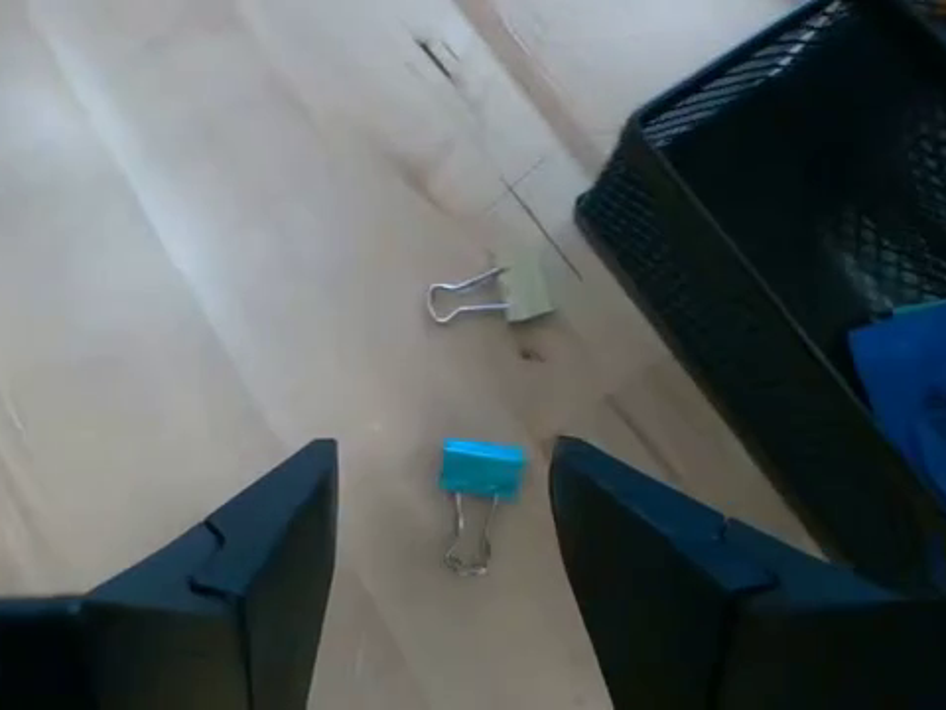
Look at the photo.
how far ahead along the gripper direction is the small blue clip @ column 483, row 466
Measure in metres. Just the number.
0.014
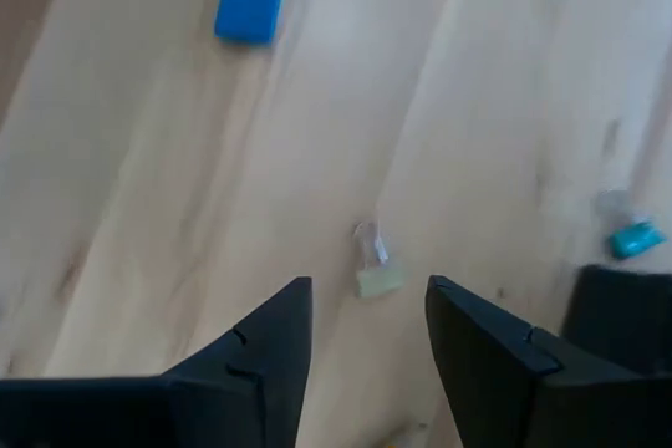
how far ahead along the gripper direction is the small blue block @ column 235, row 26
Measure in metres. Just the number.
0.061
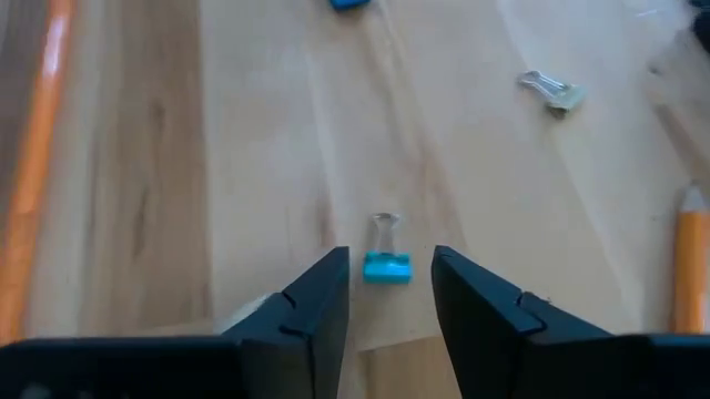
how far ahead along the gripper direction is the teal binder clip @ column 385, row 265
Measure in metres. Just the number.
0.009
